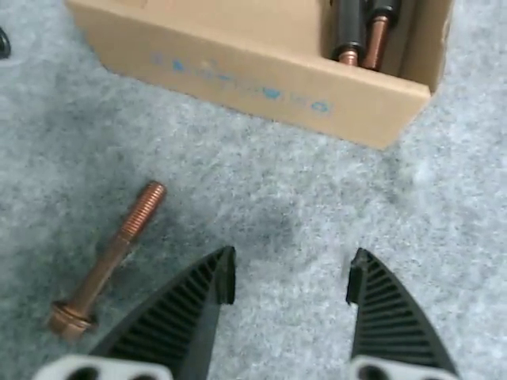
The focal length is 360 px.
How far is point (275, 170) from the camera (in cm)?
17.6
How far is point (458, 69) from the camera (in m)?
0.197
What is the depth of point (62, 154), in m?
0.176
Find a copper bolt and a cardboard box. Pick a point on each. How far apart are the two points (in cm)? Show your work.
Copper bolt: pixel (107, 262), depth ≈ 15.5 cm
Cardboard box: pixel (238, 72), depth ≈ 15.3 cm
Difference across the image ≈ 10.0 cm
Depth difference = 15.5 − 15.3 = 0.2 cm
Straight-line distance = √(difference across the image² + depth difference²) = √(10.0² + 0.2²) = 10.0 cm
